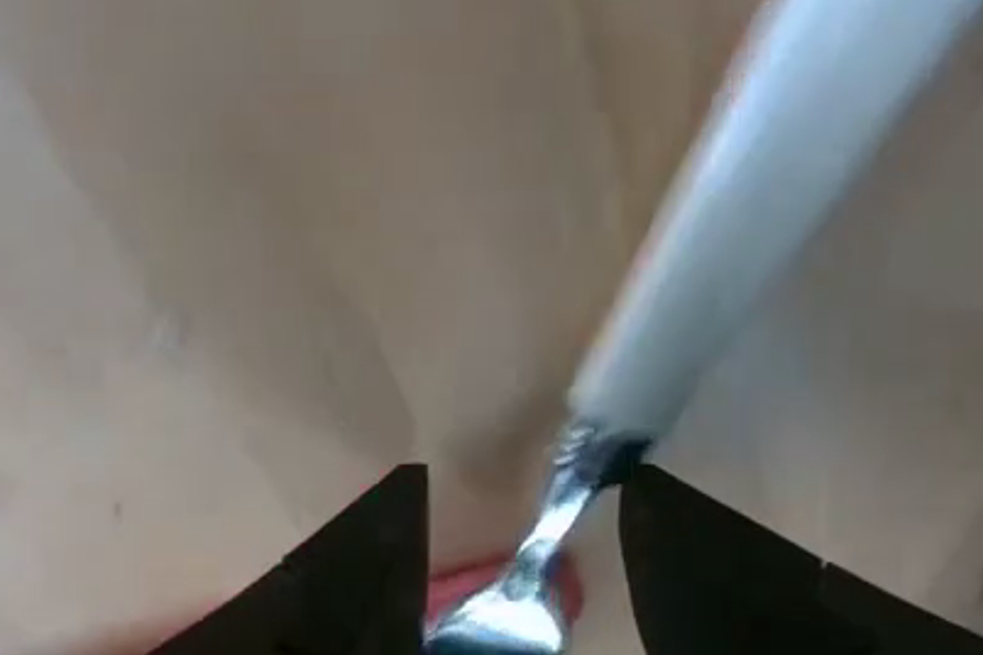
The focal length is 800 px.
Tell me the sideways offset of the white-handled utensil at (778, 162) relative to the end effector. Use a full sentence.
The TCP must translate sideways to align with the white-handled utensil at (778, 162), by 2.2 centimetres to the right.
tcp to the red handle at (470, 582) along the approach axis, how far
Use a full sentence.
Projected onto the approach axis, the distance from the fingertips to the red handle at (470, 582) comes to 0.8 centimetres.
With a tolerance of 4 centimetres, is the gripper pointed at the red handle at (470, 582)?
yes
